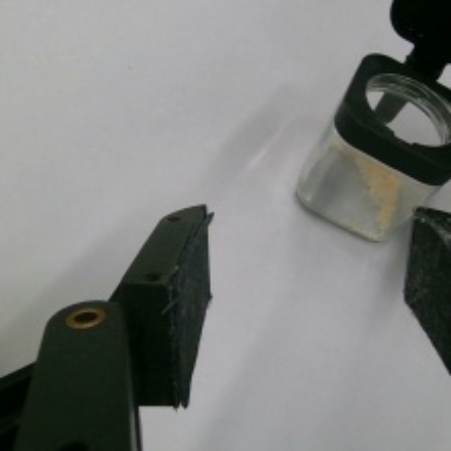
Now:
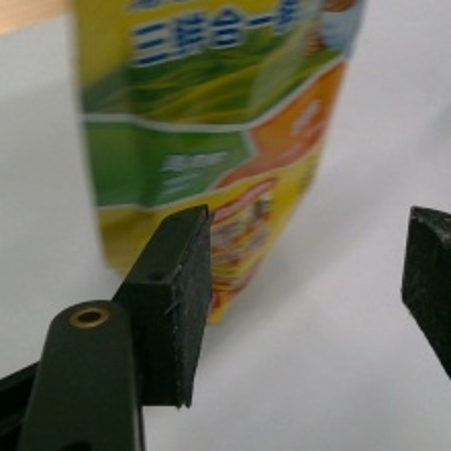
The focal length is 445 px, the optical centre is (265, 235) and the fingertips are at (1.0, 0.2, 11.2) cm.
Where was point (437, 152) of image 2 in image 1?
[230, 188]
